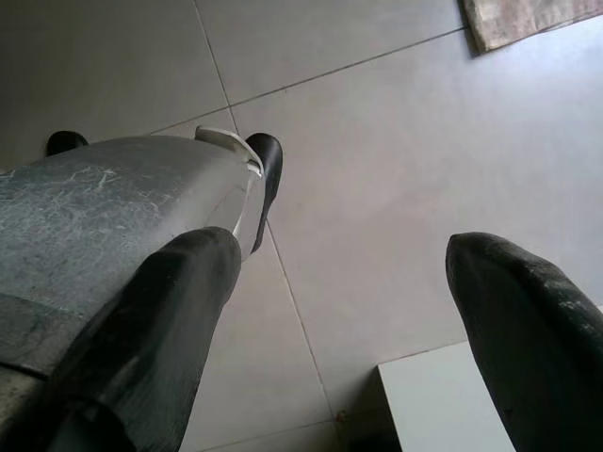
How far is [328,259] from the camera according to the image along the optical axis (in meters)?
0.653

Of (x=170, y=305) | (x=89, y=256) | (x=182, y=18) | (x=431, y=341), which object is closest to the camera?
(x=170, y=305)

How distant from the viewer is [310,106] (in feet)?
1.961

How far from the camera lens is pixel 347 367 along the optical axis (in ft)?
2.325

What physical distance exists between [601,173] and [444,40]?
13.16 inches

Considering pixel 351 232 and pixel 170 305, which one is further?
pixel 351 232

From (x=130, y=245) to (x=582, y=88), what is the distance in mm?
714

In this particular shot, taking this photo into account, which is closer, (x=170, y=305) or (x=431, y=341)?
(x=170, y=305)

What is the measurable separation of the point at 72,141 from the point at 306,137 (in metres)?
0.371

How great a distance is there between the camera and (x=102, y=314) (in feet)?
0.205

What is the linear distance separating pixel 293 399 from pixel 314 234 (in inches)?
12.99

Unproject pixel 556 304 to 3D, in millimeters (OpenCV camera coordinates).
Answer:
(42, 14, 63)

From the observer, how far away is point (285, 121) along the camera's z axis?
0.603 meters

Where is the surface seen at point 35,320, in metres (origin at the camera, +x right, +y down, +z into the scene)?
(-0.052, 0.020, 0.075)

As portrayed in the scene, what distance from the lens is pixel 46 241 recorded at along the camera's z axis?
9.1 cm

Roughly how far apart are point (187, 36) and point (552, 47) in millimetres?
553

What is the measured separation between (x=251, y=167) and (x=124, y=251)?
14.2cm

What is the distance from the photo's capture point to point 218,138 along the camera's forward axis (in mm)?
257

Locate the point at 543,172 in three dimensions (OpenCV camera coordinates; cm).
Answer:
(39.2, -7.8, 61.5)

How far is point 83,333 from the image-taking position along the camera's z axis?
64 millimetres

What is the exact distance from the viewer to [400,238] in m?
0.644

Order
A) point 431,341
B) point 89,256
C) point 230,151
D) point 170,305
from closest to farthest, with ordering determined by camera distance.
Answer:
point 170,305, point 89,256, point 230,151, point 431,341

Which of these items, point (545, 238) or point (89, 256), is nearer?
point (89, 256)
